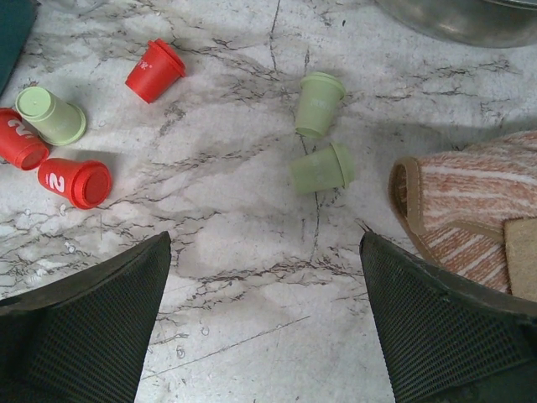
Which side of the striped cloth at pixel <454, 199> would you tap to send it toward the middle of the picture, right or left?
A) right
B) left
A
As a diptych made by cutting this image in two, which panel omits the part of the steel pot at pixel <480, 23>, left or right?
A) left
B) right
A
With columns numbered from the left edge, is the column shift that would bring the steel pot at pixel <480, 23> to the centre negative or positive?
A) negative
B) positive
A
